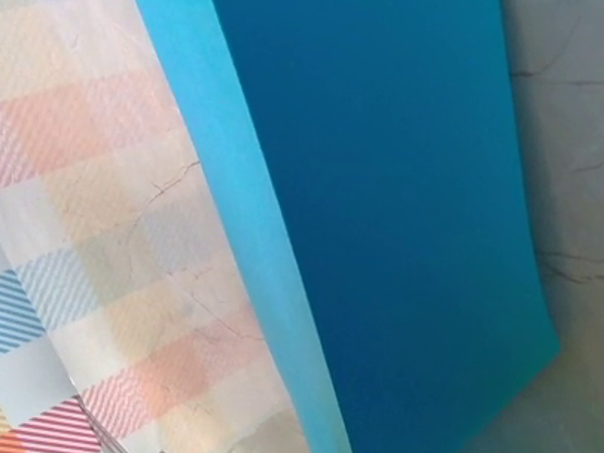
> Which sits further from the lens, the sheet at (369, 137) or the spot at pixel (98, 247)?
the spot at pixel (98, 247)
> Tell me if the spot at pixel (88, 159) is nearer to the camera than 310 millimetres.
yes
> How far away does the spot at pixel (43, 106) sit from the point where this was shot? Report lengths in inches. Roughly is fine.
roughly 10 inches
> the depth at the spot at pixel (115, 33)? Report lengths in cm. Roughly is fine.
roughly 16 centimetres
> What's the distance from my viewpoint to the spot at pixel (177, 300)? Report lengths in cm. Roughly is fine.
roughly 22 centimetres
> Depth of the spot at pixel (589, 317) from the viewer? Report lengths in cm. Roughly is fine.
roughly 7 centimetres
